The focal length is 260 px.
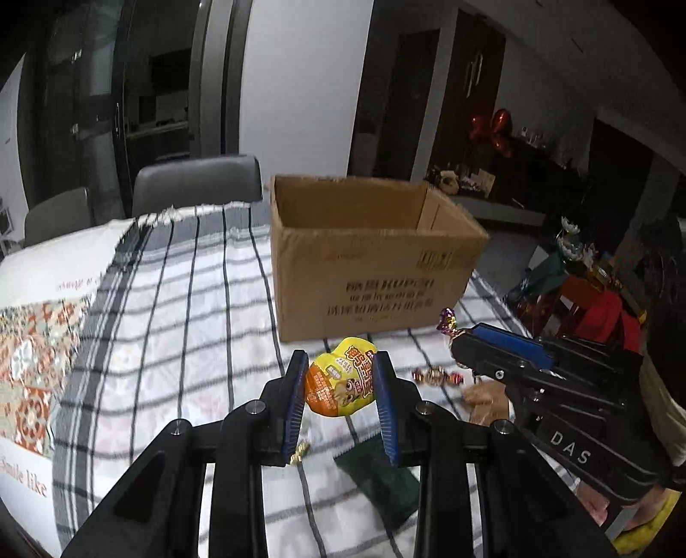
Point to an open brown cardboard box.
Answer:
[377,274]

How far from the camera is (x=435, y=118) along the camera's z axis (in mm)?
2012

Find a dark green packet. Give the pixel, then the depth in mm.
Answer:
(377, 476), 191 mm

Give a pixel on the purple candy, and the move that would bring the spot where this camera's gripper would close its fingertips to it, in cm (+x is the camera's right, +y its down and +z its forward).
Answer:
(446, 319), offset (7.0, -1.7, 3.1)

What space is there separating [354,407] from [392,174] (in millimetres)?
3301

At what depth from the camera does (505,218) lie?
2451mm

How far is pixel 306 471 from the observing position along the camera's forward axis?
0.197 meters

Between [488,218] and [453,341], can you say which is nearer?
[453,341]

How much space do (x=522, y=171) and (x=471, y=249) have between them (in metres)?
3.136

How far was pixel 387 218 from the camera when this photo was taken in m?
0.381

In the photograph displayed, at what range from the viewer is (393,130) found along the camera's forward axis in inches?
108.82

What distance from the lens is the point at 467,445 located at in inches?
2.47

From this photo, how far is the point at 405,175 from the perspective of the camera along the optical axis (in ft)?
8.864

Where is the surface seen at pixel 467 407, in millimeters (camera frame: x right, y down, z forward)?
(149, 135, 262)

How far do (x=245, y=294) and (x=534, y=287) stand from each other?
1.971 feet

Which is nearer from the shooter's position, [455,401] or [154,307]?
[455,401]

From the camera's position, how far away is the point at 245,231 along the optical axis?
19.25 inches

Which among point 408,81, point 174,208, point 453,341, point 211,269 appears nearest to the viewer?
point 453,341

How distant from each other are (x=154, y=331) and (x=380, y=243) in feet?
0.985

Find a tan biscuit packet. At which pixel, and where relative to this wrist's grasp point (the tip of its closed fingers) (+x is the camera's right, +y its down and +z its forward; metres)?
(487, 397), offset (0.157, 0.077, 0.102)

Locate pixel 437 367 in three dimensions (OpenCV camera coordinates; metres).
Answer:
(0.112, 0.087, 0.282)
